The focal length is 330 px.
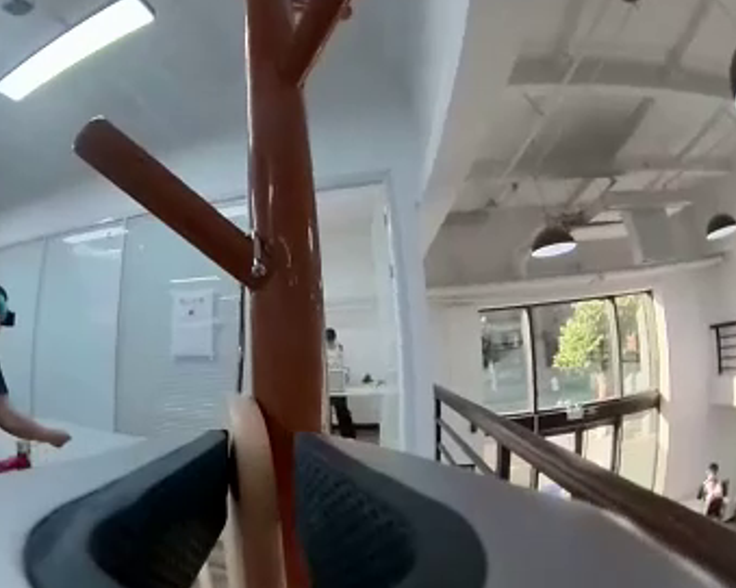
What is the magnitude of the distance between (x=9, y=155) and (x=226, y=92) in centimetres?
270.8

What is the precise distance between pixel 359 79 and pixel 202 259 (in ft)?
5.949

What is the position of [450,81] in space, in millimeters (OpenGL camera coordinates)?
(354, 782, -1142)

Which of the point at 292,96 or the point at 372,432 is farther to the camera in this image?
the point at 372,432

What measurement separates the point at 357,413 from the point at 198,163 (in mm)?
3687

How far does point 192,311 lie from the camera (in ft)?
6.699

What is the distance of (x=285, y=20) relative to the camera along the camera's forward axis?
0.161 metres

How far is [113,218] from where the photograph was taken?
2128 millimetres

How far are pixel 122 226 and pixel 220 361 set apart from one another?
4.751 ft

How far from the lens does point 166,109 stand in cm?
219.3

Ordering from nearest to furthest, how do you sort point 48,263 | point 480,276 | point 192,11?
1. point 192,11
2. point 48,263
3. point 480,276

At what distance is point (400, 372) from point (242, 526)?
1.955 meters

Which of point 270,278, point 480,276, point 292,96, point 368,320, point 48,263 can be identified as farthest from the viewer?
point 480,276

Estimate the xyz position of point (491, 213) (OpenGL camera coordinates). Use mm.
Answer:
(1900, 1171, -5023)

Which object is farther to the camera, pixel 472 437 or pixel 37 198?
pixel 472 437

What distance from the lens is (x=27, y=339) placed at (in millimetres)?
1960

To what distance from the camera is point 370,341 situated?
4050 mm

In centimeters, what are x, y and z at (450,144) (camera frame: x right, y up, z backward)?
(41.3, 68.4, -150.1)

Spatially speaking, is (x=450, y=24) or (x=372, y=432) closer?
(x=450, y=24)

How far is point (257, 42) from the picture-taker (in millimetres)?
154

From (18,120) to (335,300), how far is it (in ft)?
13.385

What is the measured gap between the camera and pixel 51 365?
1.940m

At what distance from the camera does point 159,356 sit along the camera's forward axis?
1.993 metres
